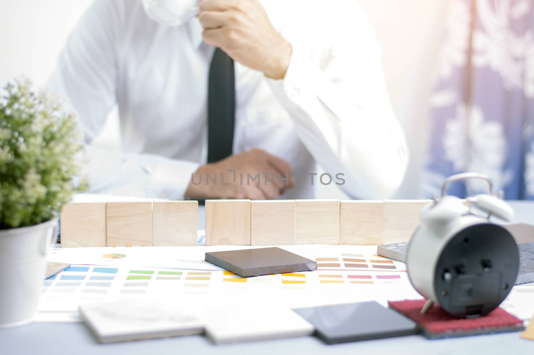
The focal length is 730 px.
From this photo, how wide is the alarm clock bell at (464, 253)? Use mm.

About 85 mm.

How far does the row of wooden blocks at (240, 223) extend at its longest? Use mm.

About 394 mm.

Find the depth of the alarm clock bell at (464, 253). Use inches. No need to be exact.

About 22 in.

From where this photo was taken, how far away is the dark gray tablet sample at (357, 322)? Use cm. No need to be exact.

About 56 cm.

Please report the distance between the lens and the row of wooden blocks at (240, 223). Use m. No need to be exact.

About 0.80 m.

